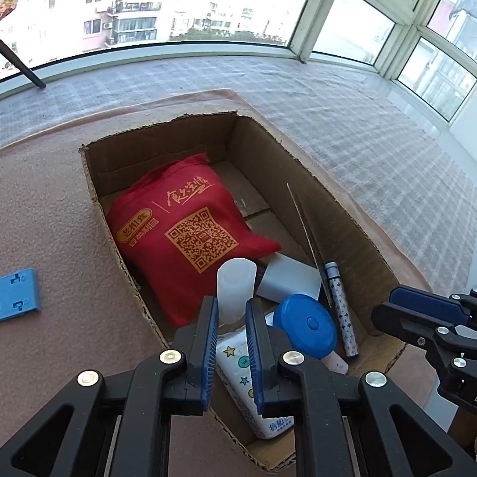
Operator: right or left: where does the white translucent cap at pixel (236, 285) have to go to get to the patterned lighter?
Robot: right
Operator: Taking the white block at pixel (290, 281) as the reference, is the white translucent cap at pixel (236, 285) farther or closer from the camera's point of view?
Robot: closer
Operator: which direction does the blue round lid need to be dragged to reach the red bag at pixel (186, 237), right or left?
Robot: left
Operator: The blue flat phone stand at pixel (3, 297) is the target. Which way does the patterned lighter have to move in the image to reach it, right or left?
Robot: left
Operator: Is the white translucent cap at pixel (236, 285) narrow enough for the jaws at an opening of 0.03 m? (Y/N)
Robot: Y
